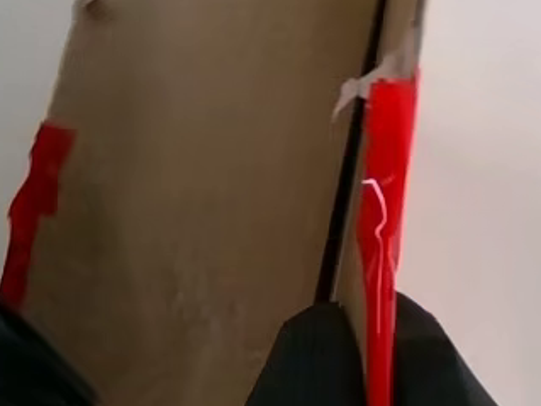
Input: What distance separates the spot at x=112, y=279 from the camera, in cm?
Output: around 12.4 cm
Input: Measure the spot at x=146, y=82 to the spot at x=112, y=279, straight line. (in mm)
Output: around 41 mm
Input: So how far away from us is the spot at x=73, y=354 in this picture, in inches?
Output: around 4.7 in
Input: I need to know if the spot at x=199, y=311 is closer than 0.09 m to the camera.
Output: no
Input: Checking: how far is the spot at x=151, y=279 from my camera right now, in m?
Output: around 0.124 m
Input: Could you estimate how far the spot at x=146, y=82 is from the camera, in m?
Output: around 0.140 m
